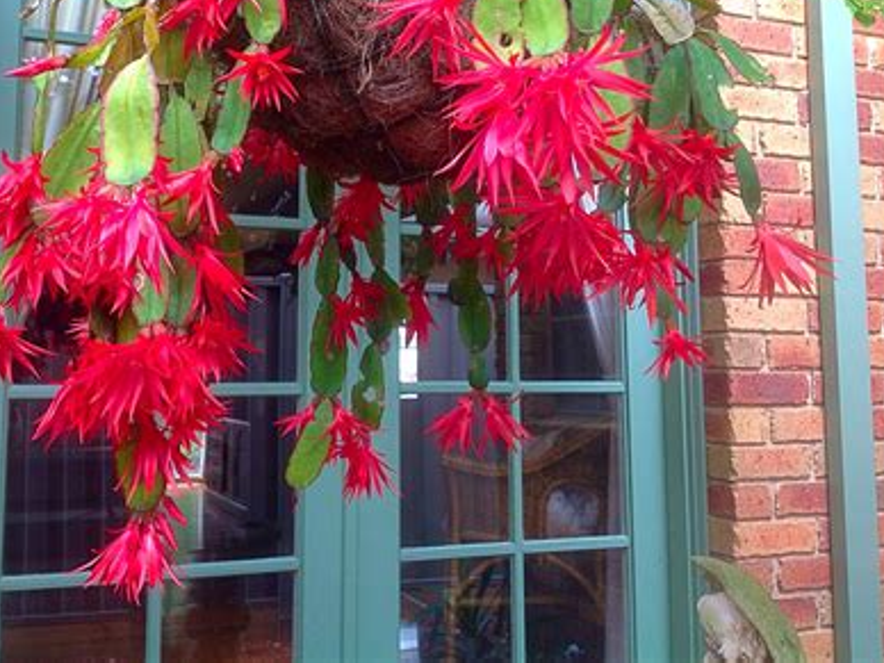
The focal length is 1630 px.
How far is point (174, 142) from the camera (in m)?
1.456
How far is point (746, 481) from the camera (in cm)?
264.6
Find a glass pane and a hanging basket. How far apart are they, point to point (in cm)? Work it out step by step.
Glass pane: pixel (55, 497), depth ≈ 242.8 cm
Hanging basket: pixel (349, 42), depth ≈ 162.1 cm
Offset in the image plane ≈ 72.7 cm
Depth offset = 242.8 − 162.1 = 80.7 cm
Distance = √(offset in the image plane² + depth offset²) = √(72.7² + 80.7²) = 108.6 cm
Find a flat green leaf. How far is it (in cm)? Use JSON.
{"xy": [131, 124], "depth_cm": 138.5}
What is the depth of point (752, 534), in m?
2.635
